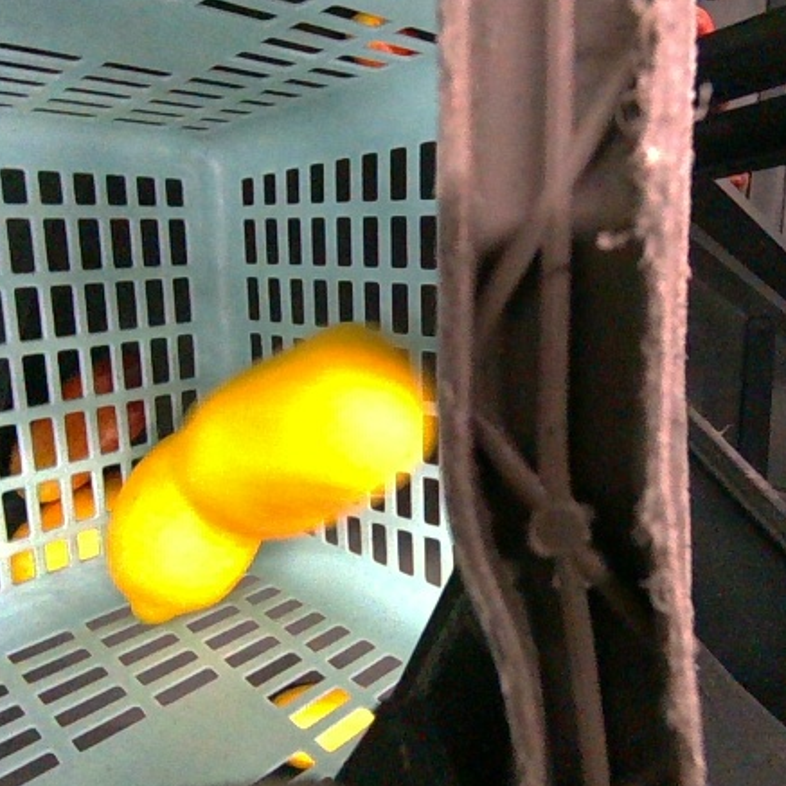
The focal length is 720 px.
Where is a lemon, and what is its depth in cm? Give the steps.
Pixel: (175, 563)
Endpoints: (120, 495), (217, 601)
Apparent span = sqrt((217 - 120)^2 + (601 - 495)^2) = 144 px
Real span: about 5.7 cm
Depth = focal length * real span / apparent span = 720 * 5.7 / 144 = 28.5 cm
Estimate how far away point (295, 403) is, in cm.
22.9
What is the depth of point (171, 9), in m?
0.177
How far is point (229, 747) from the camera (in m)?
0.235
